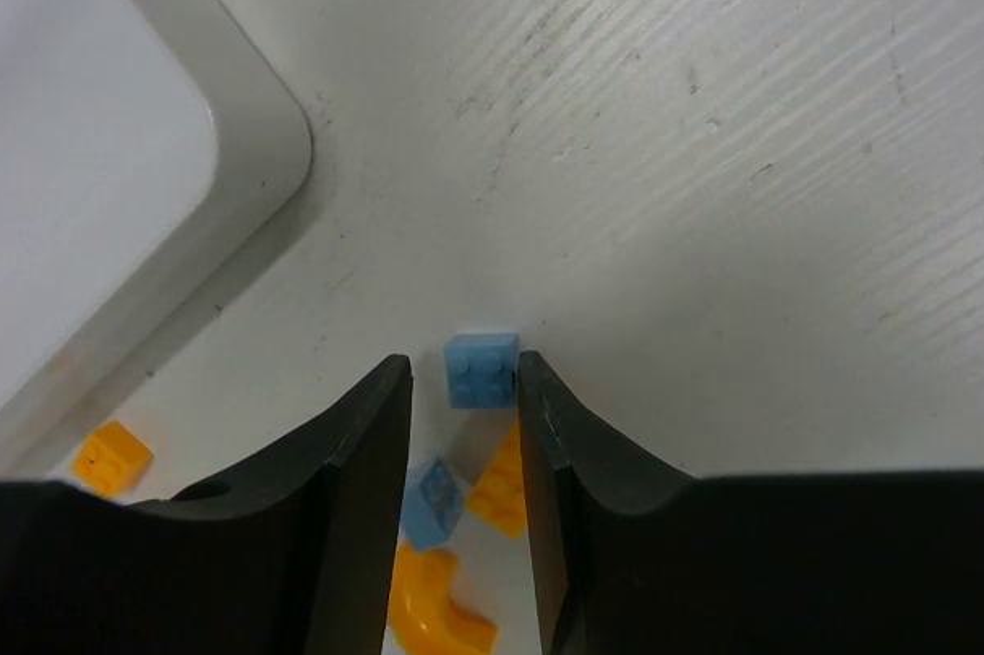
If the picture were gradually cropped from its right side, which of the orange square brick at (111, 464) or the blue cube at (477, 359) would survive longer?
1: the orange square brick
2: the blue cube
1
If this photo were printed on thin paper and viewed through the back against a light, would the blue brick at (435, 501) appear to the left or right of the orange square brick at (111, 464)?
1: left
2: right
1
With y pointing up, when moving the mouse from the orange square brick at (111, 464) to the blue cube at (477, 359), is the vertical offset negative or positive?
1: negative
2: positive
2
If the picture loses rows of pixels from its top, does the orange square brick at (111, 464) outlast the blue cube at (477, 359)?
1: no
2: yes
2
